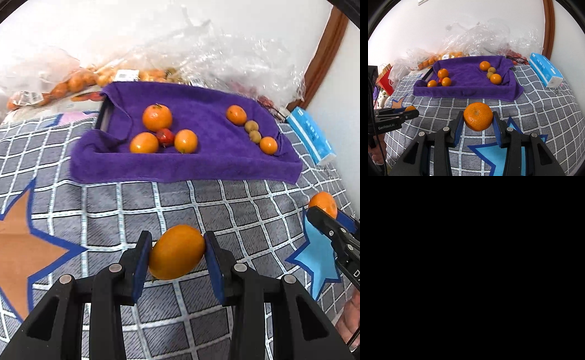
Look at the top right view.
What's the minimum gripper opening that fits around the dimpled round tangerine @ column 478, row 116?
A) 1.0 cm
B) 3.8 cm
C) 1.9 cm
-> B)
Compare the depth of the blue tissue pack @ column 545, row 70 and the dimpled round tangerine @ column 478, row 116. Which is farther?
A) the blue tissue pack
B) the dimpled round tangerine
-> A)
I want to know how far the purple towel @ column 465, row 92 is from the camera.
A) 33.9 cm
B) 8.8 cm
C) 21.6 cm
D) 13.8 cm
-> C)
